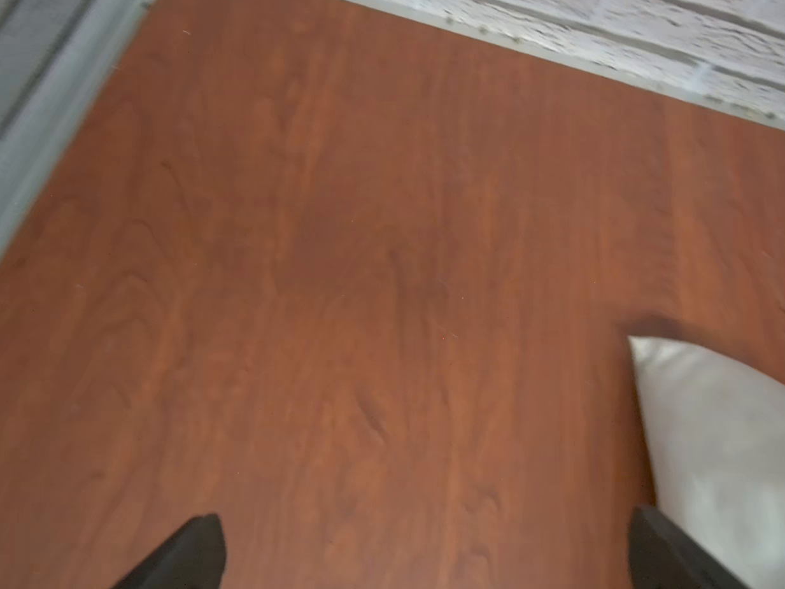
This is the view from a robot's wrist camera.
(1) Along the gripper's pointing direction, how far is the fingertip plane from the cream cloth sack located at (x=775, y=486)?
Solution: Around 10.9cm.
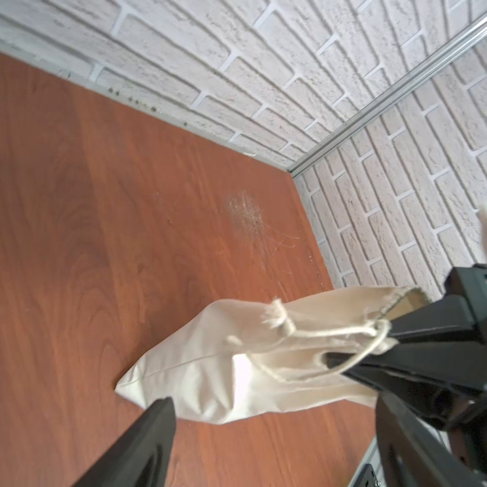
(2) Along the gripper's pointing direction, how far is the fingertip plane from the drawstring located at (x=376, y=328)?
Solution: Around 4.9cm.
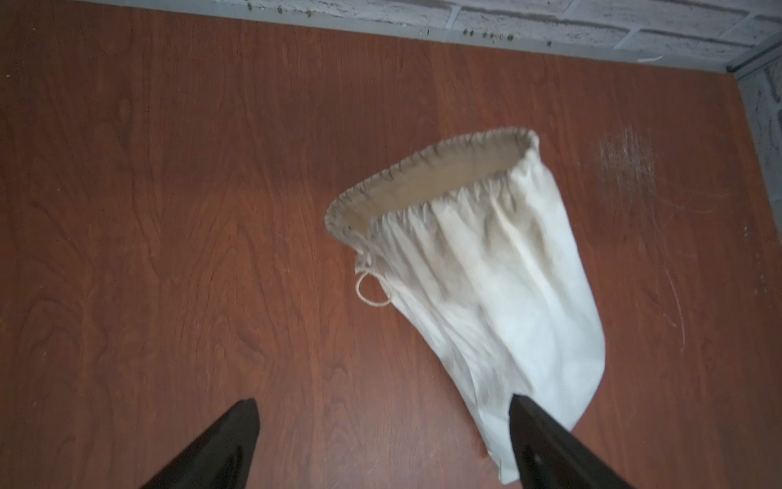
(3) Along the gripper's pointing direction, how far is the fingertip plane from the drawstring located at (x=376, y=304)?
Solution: Around 19.7cm.
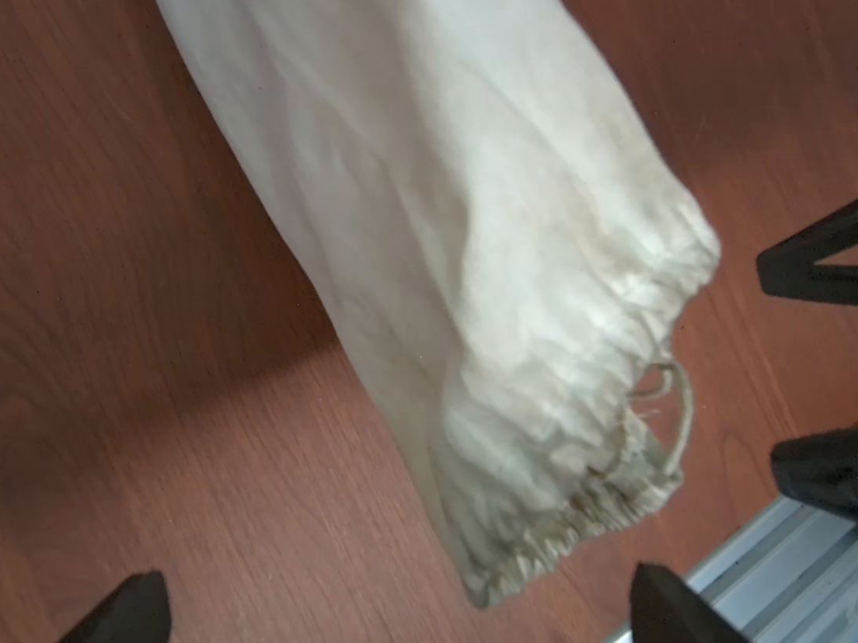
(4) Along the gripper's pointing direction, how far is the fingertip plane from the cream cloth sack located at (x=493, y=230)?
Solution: Around 4.0cm.
